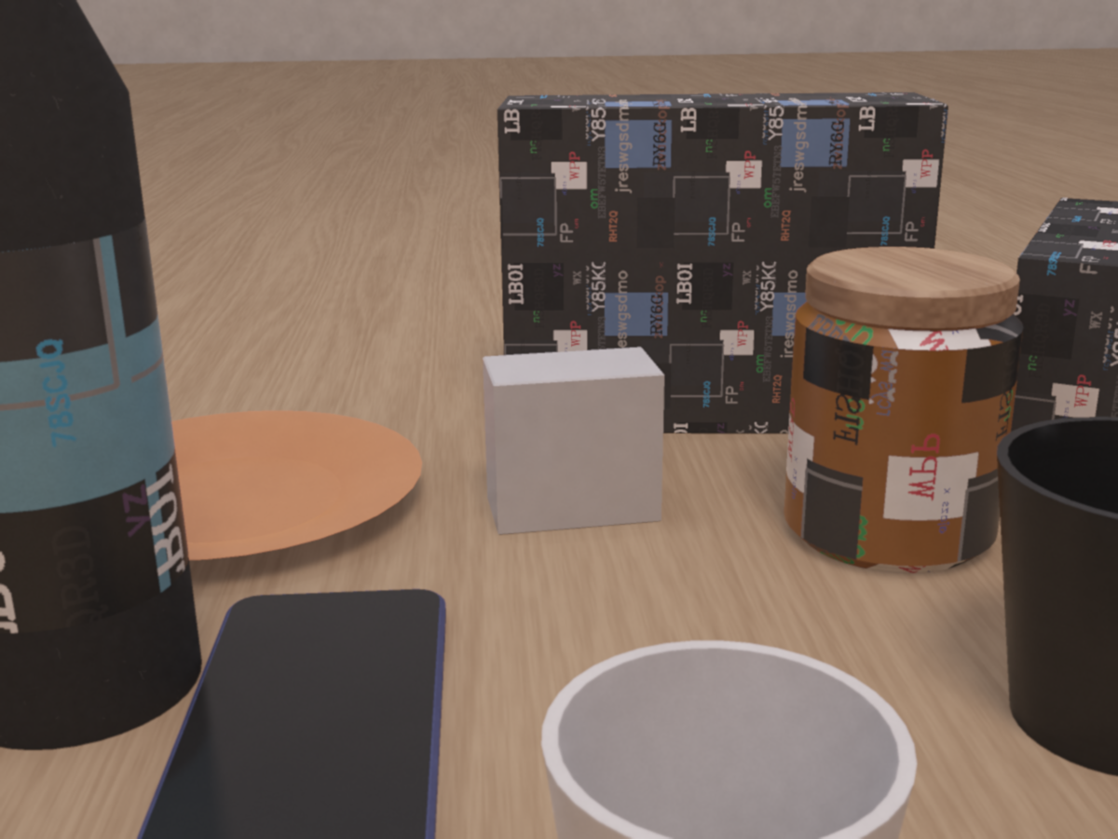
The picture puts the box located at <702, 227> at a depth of 57.0 cm.
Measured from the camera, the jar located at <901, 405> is 43.4 cm away.
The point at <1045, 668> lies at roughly 34.5 cm from the camera.
